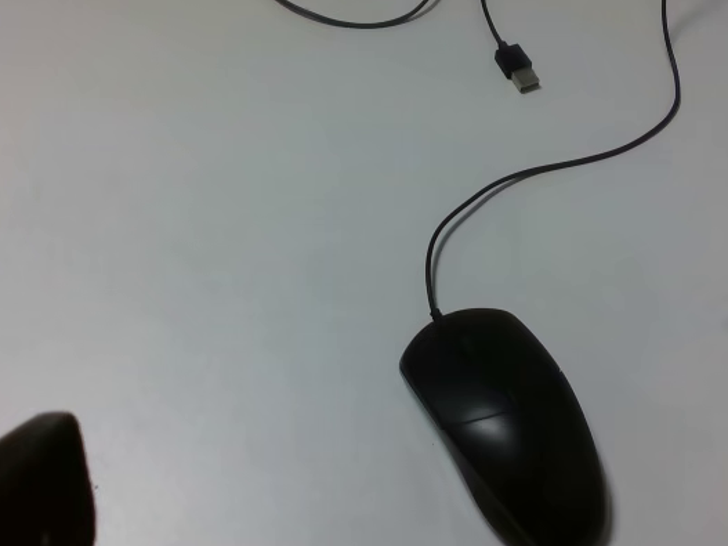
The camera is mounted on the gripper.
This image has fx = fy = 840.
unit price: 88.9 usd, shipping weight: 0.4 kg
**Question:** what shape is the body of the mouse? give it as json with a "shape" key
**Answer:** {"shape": "rounded oval"}

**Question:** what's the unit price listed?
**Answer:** 88.9 usd

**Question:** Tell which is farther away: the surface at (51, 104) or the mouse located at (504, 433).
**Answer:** the surface at (51, 104)

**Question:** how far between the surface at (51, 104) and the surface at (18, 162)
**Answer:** about 4.6 centimeters

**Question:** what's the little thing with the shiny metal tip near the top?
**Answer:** it's a usb plug on the end of a black cable.

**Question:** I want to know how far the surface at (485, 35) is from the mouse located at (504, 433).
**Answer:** about 27.3 centimeters

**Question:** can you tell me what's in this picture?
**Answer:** a black wired mouse lies on a plain whitish surface, with its thin cable curving up and a usb plug near the top, and a dark blurry shape in the bottom left corner.

